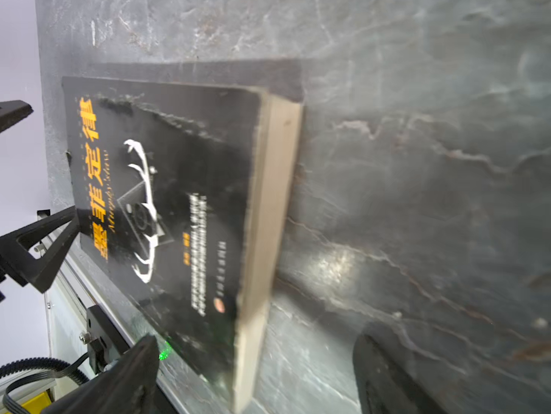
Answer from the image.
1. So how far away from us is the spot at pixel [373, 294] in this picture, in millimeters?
Depth: 93 millimeters.
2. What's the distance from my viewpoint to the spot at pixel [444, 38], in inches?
It's 2.8 inches away.
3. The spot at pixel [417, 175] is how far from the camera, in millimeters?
It's 81 millimeters away.
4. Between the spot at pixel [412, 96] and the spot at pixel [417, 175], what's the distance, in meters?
About 0.022 meters, straight-line.
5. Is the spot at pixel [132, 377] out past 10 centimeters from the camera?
no
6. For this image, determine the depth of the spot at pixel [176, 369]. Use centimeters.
The depth is 18.6 centimeters.
